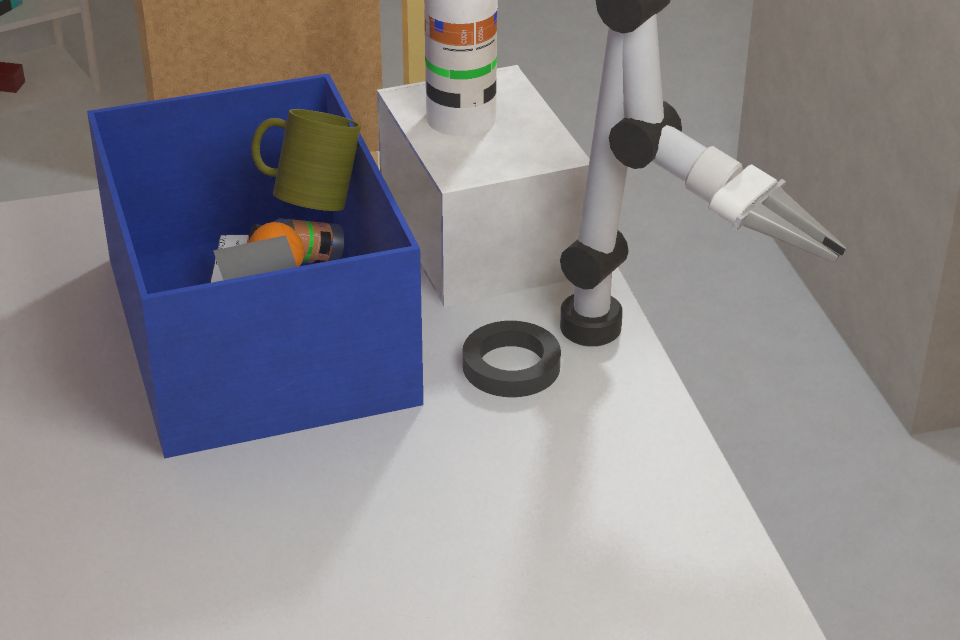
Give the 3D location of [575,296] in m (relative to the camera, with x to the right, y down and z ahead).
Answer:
(0.114, -0.028, 2.108)

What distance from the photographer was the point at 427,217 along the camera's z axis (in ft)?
7.64

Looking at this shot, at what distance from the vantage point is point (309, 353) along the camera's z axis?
1937mm

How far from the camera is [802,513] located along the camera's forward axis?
2974 millimetres

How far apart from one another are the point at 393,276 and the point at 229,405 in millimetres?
233

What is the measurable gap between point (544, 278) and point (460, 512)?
1.393 feet

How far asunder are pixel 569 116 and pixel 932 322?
1261 millimetres

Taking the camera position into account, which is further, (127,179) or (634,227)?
(634,227)

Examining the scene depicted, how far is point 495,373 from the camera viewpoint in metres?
2.04

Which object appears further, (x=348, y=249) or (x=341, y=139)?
(x=348, y=249)

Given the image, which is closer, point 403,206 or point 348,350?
point 348,350

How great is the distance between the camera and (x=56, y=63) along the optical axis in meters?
4.17

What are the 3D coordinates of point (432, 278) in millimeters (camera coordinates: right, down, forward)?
(-60, -52, 2220)

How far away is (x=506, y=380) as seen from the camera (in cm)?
203.1

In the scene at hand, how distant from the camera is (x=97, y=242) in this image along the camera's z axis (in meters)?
2.29

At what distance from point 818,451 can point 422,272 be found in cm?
112.5

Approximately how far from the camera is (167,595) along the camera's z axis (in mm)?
1794
